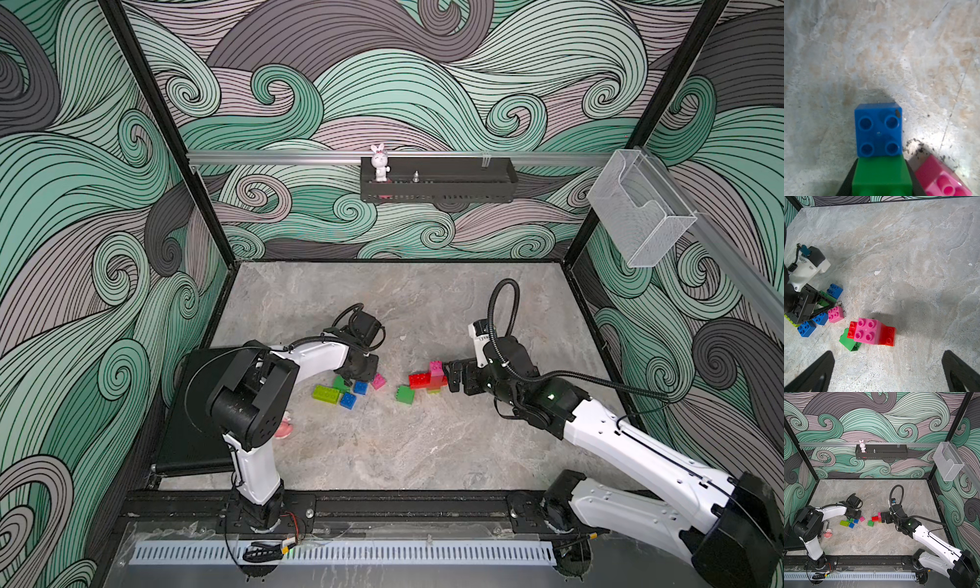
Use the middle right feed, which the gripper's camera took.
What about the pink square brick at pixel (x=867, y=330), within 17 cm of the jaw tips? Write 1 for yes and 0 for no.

1

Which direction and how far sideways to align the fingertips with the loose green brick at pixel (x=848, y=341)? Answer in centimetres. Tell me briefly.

Around 8.3 cm left.

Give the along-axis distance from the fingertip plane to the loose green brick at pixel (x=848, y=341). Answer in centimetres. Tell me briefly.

About 11.1 cm, forward only.

